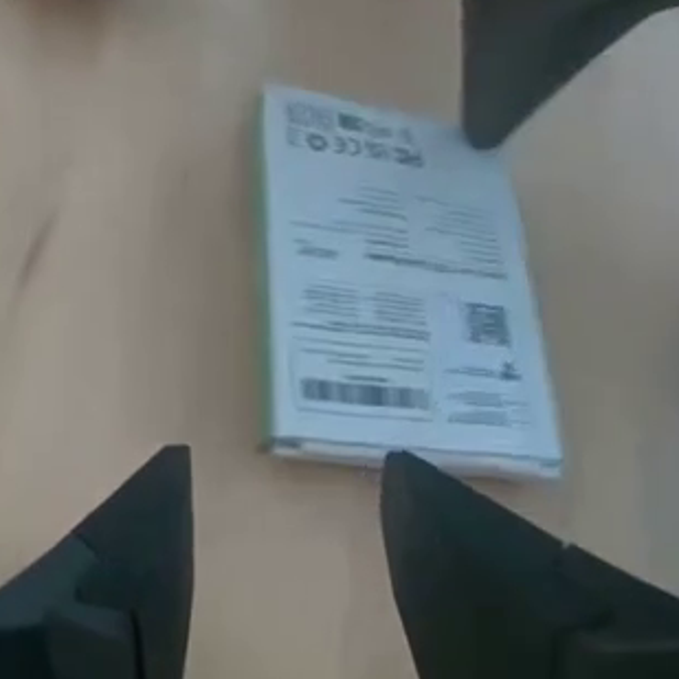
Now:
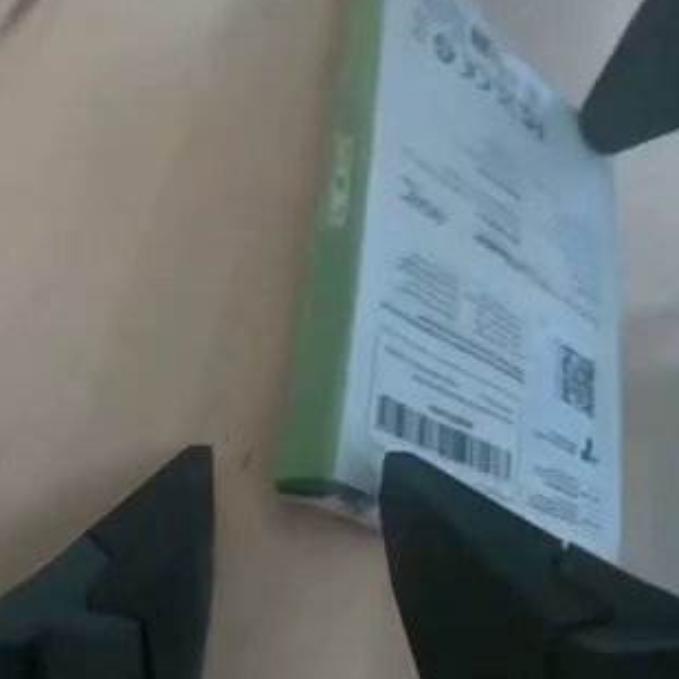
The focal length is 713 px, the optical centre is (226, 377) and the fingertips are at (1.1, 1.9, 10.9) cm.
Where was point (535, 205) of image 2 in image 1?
[421, 214]
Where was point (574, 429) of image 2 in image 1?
[489, 359]
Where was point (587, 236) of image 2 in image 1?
[482, 216]
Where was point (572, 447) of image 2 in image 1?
[489, 372]
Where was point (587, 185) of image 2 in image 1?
[478, 178]
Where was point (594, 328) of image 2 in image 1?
[501, 281]
